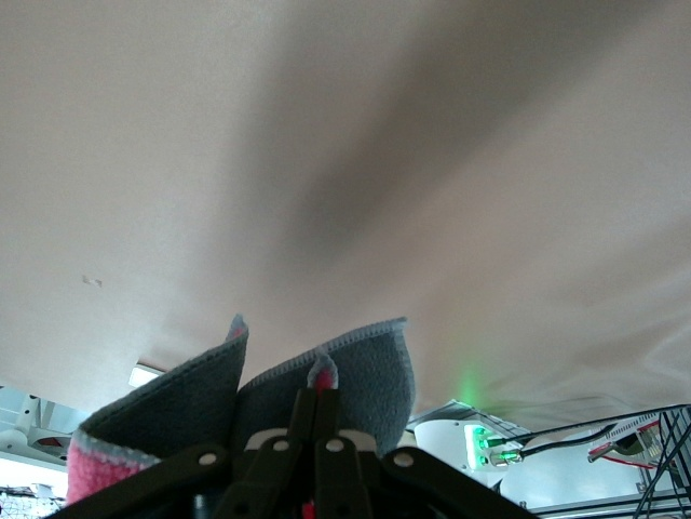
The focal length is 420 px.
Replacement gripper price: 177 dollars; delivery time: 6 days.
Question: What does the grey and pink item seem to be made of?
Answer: It seems to be made of soft, fuzzy fabric.

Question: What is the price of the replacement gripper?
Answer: The replacement gripper costs 177 dollars.

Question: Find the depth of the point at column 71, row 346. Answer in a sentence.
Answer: The camera is 79.7 cm from the point at column 71, row 346.

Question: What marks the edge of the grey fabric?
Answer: A line of stitching runs along its edge.

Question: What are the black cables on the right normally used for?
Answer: Carrying power or signals

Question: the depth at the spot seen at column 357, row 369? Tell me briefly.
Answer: About 19.0 cm from the camera.

